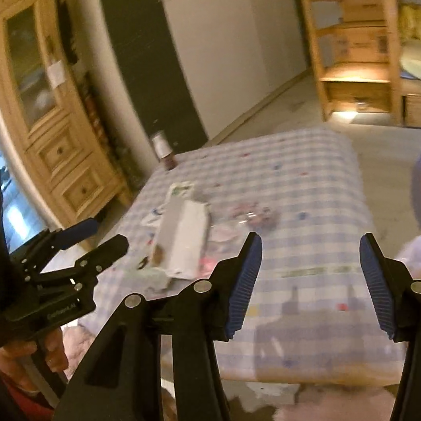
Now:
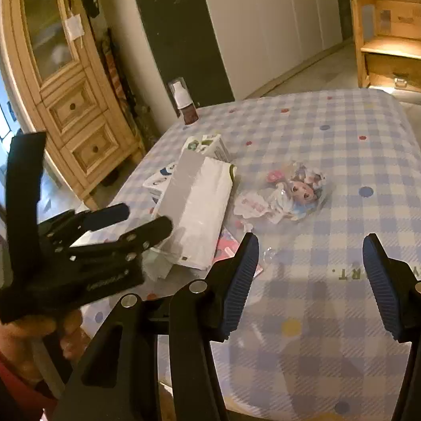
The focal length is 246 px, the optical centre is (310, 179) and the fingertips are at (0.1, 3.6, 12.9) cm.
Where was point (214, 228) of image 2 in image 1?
[197, 250]
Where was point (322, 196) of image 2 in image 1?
[270, 222]
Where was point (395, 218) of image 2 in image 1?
[324, 233]
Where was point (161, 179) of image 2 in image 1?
[155, 218]
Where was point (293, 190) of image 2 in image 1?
[250, 220]
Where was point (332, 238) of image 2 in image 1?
[276, 251]
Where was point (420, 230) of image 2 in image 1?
[342, 241]
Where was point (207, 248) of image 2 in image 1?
[193, 264]
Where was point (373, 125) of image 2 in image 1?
[313, 162]
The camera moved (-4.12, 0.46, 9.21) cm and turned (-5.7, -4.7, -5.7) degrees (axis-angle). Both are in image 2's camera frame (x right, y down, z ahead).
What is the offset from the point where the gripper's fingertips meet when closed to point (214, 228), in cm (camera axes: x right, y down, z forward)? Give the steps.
In image 1: (197, 250)
Lens distortion: too large to triangulate
Estimated depth: about 22.1 cm
Right of the camera: about -9.2 cm
Down from the camera: about 4.8 cm
From the fingertips = (right, down, depth) - fingertips = (-9.2, 4.8, 22.1) - (0.1, 3.6, 12.9) = (-9.3, 1.2, 9.2) cm
If I closed now, would that point be between the fingertips? no
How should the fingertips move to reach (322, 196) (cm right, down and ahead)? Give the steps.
In image 1: (270, 222)
Lens distortion: small
Corrected for the turn = (270, 222) rotated by (5.7, 4.7, 5.7) degrees = (288, 194)
Shift in x = 288 - 322 = -34 px
Pixels from centre = 288 - 310 = -22 px
Depth = (focal length * move right - pixels from centre * move ahead) / shift = (246 * (-4.12) - (-22) * 9.21) / (-34) = (-1013.52 - (-202.62)) / (-34) = -810.9 / (-34) = 23.8 cm
Right of the camera = (x - centre x) * depth / focal length = (322 - 310) * 23.8 / 246 = 1.2 cm
Down from the camera = (y - centre y) * depth / focal length = (196 - 179) * 23.8 / 246 = 1.6 cm
From the fingertips = (right, down, depth) - fingertips = (1.2, 1.6, 23.8) - (0.1, 3.6, 12.9) = (1.1, -2.0, 10.9) cm
If I closed now, would that point be between the fingertips? no
